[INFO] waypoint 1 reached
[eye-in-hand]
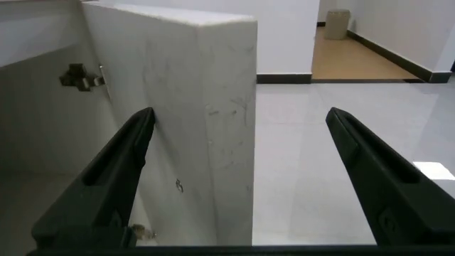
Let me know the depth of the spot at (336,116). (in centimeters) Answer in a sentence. That's 11.4 cm.
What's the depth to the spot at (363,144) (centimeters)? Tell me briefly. About 9.6 cm from the camera.
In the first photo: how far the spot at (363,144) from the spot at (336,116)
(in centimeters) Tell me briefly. 2.3 cm
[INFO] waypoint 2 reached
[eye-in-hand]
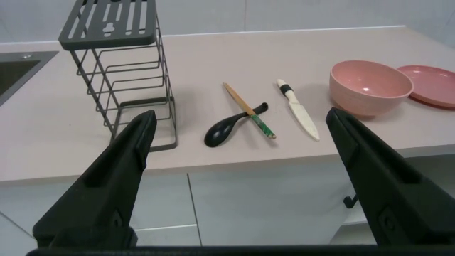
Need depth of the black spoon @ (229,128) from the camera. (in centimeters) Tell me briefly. Looks like 41.6 cm.
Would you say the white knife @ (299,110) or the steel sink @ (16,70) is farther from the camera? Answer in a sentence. That would be the steel sink.
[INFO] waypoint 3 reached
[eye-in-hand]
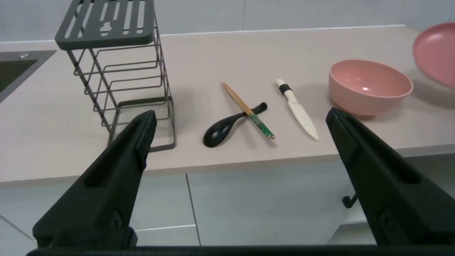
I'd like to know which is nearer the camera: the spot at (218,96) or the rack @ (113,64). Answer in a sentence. The nearer one is the spot at (218,96).
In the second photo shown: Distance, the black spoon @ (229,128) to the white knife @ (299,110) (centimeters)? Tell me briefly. Close to 16.0 cm.
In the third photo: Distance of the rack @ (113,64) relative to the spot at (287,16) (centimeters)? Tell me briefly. 59.6 cm
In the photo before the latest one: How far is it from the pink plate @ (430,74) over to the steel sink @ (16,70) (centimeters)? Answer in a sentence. It comes to 111.5 cm.
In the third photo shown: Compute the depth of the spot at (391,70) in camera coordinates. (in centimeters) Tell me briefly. Roughly 47.8 cm from the viewpoint.
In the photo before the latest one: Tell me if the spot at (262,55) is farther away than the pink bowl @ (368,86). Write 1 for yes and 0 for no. 1
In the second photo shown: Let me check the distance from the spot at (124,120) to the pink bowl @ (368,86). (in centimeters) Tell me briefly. Close to 53.1 cm.
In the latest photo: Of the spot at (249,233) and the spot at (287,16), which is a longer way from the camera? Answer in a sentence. The spot at (287,16) is farther.
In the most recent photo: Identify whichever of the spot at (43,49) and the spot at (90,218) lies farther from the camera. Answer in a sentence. The spot at (43,49), it's more distant.
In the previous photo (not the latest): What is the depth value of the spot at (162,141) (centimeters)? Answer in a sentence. The spot at (162,141) sits about 42.3 cm away.
